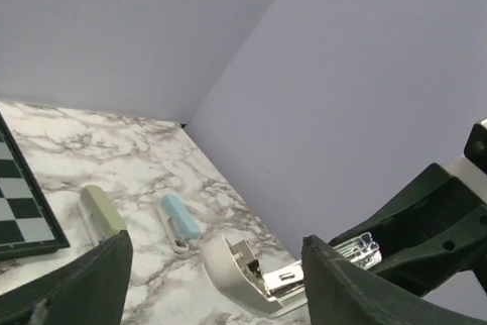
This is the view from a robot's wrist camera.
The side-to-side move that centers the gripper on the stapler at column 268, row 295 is 2.9 cm right.
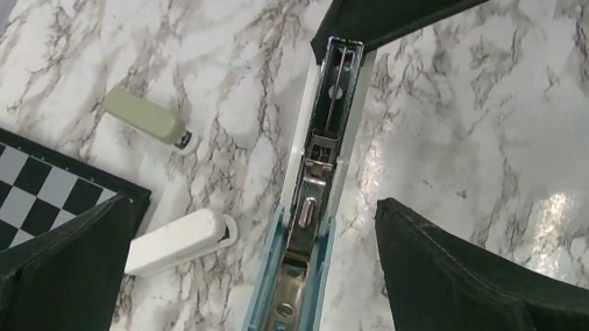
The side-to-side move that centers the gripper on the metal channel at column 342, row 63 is 3.8 cm right.
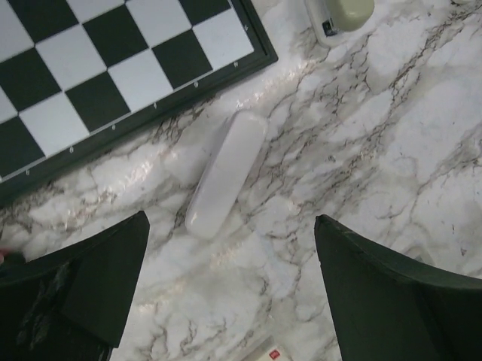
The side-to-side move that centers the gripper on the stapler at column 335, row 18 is 7.6 cm right.
